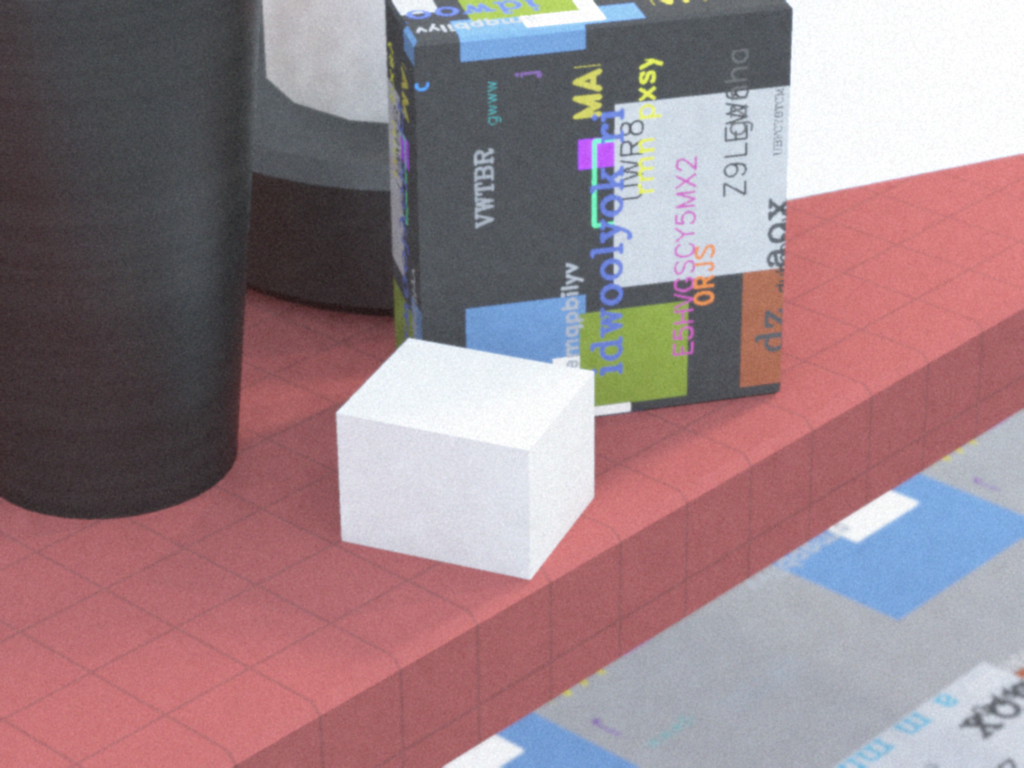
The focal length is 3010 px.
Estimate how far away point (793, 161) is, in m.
0.707
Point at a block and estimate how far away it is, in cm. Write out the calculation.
Position in the image: (466, 457)
Opposite edges: (445, 561), (483, 352)
Apparent span = sqrt((483 - 445)^2 + (561 - 352)^2) = 212 px
Real span: about 4.1 cm
Depth = focal length * real span / apparent span = 3010 * 4.1 / 212 = 58.2 cm
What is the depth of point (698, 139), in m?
0.574
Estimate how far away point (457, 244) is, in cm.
57.2
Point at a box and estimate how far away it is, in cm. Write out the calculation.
Position in the image: (595, 188)
Opposite edges: (391, 208), (786, 208)
Apparent span = 786 - 391 = 395 px
Real span: about 7.7 cm
Depth = focal length * real span / apparent span = 3010 * 7.7 / 395 = 58.7 cm
